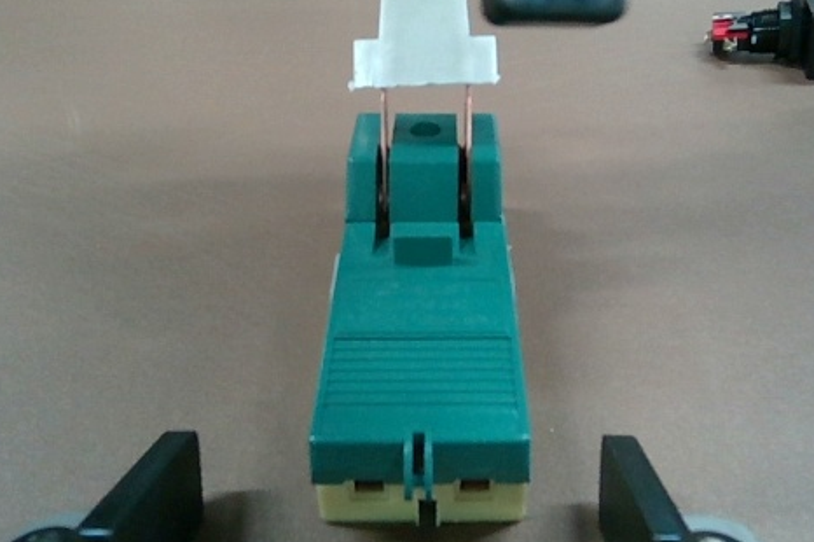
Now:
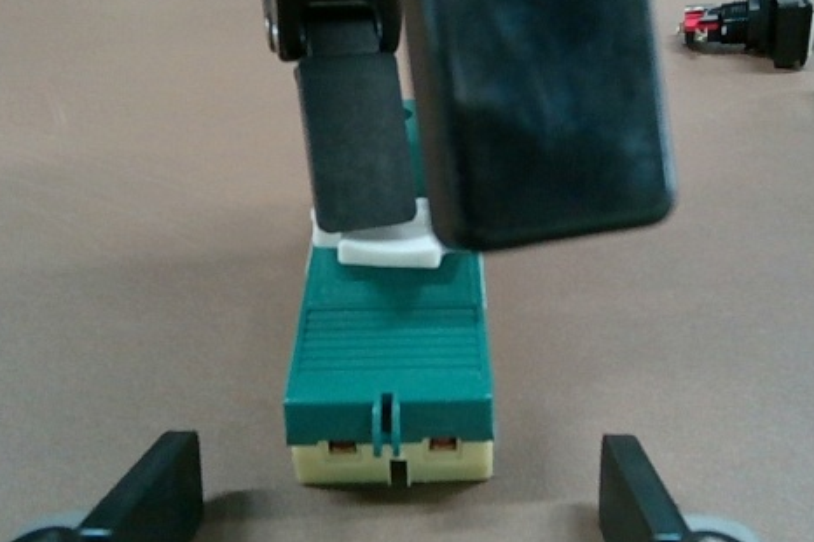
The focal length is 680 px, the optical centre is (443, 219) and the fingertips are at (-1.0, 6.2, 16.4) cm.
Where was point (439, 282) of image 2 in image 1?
[472, 309]
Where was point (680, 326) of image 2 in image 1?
[705, 342]
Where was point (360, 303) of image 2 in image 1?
[390, 331]
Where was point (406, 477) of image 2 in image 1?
[435, 518]
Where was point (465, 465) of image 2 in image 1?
[497, 507]
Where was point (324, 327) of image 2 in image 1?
[351, 358]
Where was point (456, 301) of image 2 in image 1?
[491, 331]
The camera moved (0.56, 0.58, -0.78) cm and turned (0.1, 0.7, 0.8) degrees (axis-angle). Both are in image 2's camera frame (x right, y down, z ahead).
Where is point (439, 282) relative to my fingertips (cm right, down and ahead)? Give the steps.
Match in image 1: (472, 309)
Lens distortion: small
Corrected for the turn = (472, 309) rotated by (-0.1, -0.7, -0.8) degrees = (465, 310)
Parallax in y = 310 - 282 = 28 px
Pixels from centre = 310 - 219 = 91 px
Depth = (focal length · move down - pixels from centre · move ahead) / parallax = (680 · 0.58 - 91 · (-0.78)) / 28 = (394.4 - (-70.98)) / 28 = 465.38 / 28 = 16.6 cm
Right of the camera = (x - centre x) · depth / focal length = (439 - 443) · 16.6 / 680 = -0.1 cm
Down from the camera = (y - centre y) · depth / focal length = (282 - 219) · 16.6 / 680 = 1.5 cm
Offset = (right, down, depth) - fingertips = (-0.1, 1.5, 16.6) - (-1.0, 6.2, 16.4) = (0.9, -4.7, 0.2) cm
Between the fingers? no
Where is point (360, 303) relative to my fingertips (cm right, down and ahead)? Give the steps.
Match in image 1: (390, 331)
Lens distortion: small
Corrected for the turn = (390, 331) rotated by (-0.1, -0.7, -0.8) degrees = (383, 333)
Parallax in y = 333 - 303 = 30 px
Pixels from centre = 333 - 219 = 114 px
Depth = (focal length · move down - pixels from centre · move ahead) / parallax = (680 · 0.58 - 114 · (-0.78)) / 30 = (394.4 - (-88.92)) / 30 = 483.32 / 30 = 16.1 cm
Right of the camera = (x - centre x) · depth / focal length = (360 - 443) · 16.1 / 680 = -2.0 cm
Down from the camera = (y - centre y) · depth / focal length = (303 - 219) · 16.1 / 680 = 2.0 cm
Offset = (right, down, depth) - fingertips = (-2.0, 2.0, 16.1) - (-1.0, 6.2, 16.4) = (-1.0, -4.2, -0.3) cm
Between the fingers? no
